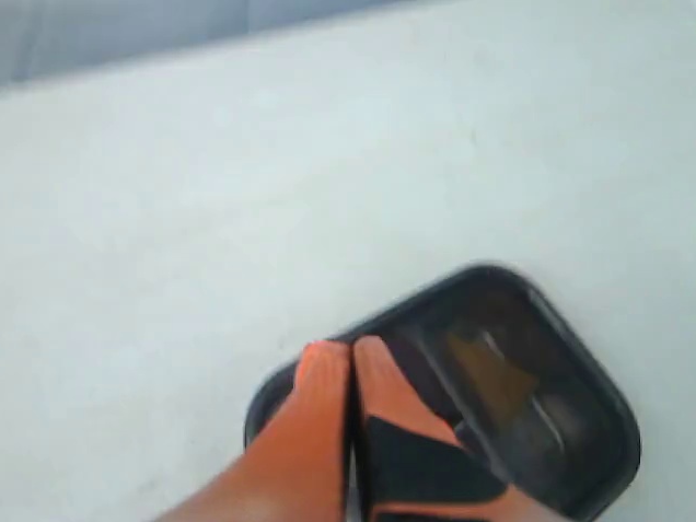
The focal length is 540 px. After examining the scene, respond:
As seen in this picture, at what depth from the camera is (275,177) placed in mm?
461

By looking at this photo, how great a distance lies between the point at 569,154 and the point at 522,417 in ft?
1.058

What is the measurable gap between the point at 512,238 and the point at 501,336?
146 mm

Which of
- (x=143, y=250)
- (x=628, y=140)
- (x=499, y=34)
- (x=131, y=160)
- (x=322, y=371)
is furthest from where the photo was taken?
(x=499, y=34)

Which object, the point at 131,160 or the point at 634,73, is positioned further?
the point at 634,73

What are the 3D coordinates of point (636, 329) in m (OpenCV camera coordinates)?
(0.242, 0.057, 0.461)

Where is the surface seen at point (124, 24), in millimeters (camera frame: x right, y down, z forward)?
(-215, -227, 512)

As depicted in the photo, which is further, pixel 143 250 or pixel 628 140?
pixel 628 140

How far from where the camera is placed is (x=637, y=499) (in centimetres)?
38.6

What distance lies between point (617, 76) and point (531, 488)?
53.1 cm

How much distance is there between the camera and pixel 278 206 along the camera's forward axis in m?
0.447

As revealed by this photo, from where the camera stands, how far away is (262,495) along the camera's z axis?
2.55 inches

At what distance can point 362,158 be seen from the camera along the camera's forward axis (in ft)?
1.624

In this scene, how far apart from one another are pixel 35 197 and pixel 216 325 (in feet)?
0.549

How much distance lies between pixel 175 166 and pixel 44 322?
6.11 inches

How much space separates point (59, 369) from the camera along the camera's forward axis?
35.0cm

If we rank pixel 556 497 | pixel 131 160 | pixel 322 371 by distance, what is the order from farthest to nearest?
pixel 131 160
pixel 556 497
pixel 322 371

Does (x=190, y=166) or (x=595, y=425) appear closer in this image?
(x=595, y=425)

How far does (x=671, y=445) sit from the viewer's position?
413mm

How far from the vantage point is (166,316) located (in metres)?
0.381

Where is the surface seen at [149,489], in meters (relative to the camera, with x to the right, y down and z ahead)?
(-0.118, 0.135, 0.329)

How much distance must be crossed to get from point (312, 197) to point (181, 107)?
0.471 feet

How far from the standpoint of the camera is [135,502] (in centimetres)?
32.4
